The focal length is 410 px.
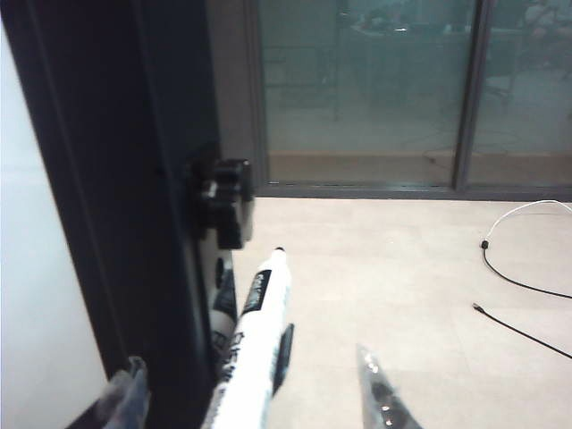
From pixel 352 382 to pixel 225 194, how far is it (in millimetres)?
1158

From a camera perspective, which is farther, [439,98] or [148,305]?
[439,98]

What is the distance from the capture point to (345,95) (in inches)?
76.49

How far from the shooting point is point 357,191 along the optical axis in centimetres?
212.2

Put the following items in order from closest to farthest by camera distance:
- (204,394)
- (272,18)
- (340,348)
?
(204,394) → (340,348) → (272,18)

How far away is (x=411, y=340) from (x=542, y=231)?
105.9 cm

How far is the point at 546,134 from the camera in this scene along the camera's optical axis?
200.4 cm

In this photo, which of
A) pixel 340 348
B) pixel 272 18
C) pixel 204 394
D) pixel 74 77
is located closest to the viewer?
pixel 74 77

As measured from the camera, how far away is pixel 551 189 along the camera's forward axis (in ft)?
6.931

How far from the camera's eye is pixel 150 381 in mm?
109

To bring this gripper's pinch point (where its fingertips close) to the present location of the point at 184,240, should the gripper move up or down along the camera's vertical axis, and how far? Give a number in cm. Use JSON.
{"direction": "up", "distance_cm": 3.1}

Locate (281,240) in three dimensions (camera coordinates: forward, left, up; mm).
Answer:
(1846, 41, -126)

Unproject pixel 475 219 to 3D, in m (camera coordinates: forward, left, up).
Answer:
(2.017, -0.913, -0.031)

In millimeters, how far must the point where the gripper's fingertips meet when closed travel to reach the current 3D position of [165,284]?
29

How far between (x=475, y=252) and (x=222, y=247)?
1.836 metres

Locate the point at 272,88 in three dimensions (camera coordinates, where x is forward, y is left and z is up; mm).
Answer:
(1935, 90, 591)

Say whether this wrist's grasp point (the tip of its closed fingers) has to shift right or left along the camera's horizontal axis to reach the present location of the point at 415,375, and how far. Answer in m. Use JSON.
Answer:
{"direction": "right", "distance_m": 0.359}

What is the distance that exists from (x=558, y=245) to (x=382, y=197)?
0.803m

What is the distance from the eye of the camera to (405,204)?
2158mm

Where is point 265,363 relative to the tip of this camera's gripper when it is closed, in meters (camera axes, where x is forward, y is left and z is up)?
(0.016, -0.002, -0.004)

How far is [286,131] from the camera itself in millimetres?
2022

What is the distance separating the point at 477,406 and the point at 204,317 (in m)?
1.180

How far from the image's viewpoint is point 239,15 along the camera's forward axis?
1.770 m

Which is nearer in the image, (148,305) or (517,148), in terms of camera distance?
(148,305)

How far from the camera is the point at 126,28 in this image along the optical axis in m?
0.071

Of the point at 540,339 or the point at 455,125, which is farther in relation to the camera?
the point at 455,125
